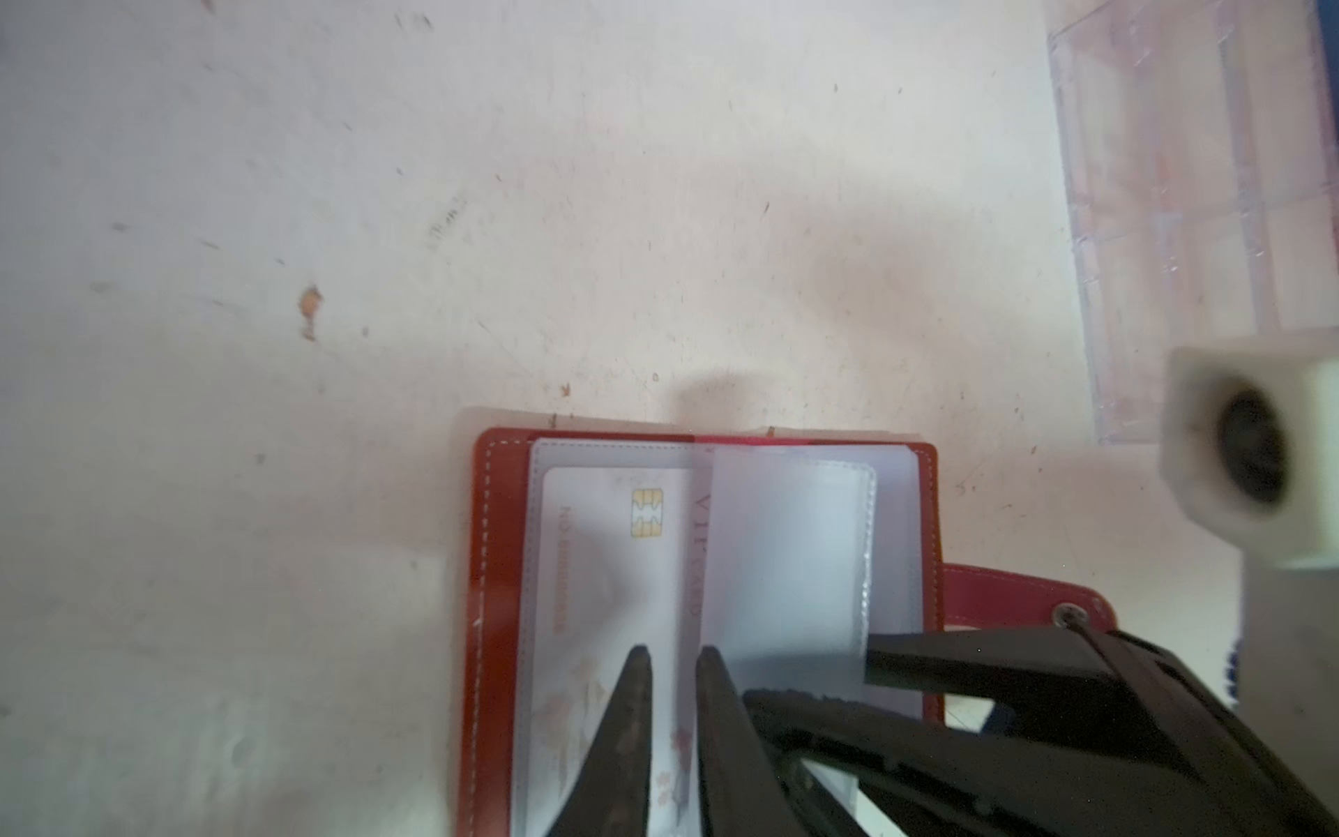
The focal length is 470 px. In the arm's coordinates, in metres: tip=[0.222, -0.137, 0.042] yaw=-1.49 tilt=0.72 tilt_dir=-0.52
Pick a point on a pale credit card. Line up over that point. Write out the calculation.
Pale credit card: pixel (602, 572)
Going straight down, the gripper lands at: (619, 636)
Offset right in the picture ≈ -0.006 m
Offset up in the picture ≈ 0.016 m
Picture right, in the arm's axes = (cos(yaw), sin(yaw)) = (cos(-1.49), sin(-1.49)) = (0.081, -0.997)
Picture up, in the arm's axes = (-sin(yaw), cos(yaw)) = (0.997, 0.081)
Move = offset right · picture right + offset up · picture up = -0.006 · (0.081, -0.997) + 0.016 · (0.997, 0.081) = (0.015, 0.007) m
Target = tip + move = (0.222, -0.137) + (0.015, 0.007) = (0.237, -0.130) m
Length of the move = √(0.015² + 0.007²) = 0.017 m
Lined up already (within 0.02 m)? 0.017 < 0.02, so yes
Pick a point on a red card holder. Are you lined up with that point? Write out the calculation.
Red card holder: pixel (499, 579)
Going straight down, the gripper lands at: (619, 636)
Offset right in the picture ≈ -0.030 m
Offset up in the picture ≈ 0.016 m
Picture right, in the arm's axes = (cos(yaw), sin(yaw)) = (cos(-1.49), sin(-1.49)) = (0.081, -0.997)
Picture up, in the arm's axes = (-sin(yaw), cos(yaw)) = (0.997, 0.081)
Move = offset right · picture right + offset up · picture up = -0.030 · (0.081, -0.997) + 0.016 · (0.997, 0.081) = (0.014, 0.031) m
Target = tip + move = (0.222, -0.137) + (0.014, 0.031) = (0.236, -0.106) m
Length of the move = √(0.014² + 0.031²) = 0.034 m
Lined up (within 0.02 m)? 0.034 ≥ 0.02, so no
